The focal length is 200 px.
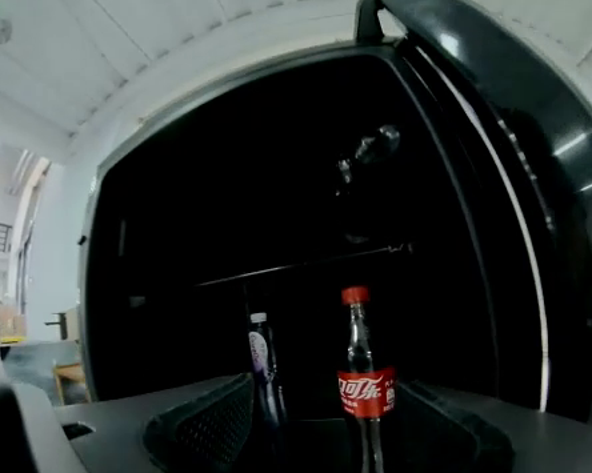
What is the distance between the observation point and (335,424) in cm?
28.4

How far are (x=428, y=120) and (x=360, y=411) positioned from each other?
0.25 meters

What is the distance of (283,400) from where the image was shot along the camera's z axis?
334mm

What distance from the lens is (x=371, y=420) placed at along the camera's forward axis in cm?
14.1

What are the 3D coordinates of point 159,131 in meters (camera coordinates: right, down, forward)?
(-0.141, -0.112, 0.186)

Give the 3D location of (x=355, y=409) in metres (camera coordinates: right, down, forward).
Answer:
(0.057, 0.174, 0.151)

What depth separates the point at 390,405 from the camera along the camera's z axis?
14.3 cm

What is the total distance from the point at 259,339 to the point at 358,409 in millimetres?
246

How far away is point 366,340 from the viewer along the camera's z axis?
0.18 metres

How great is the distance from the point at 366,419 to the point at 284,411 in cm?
27.0

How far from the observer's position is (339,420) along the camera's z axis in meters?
0.29

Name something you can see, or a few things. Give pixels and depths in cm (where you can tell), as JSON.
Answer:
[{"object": "purple-labelled bottle", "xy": [264, 372], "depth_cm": 33.6}, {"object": "black fridge", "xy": [520, 197]}, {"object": "dark soda bottle", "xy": [367, 392], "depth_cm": 15.1}]

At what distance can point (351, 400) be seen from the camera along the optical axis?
157 millimetres

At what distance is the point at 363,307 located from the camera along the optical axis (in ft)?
0.64
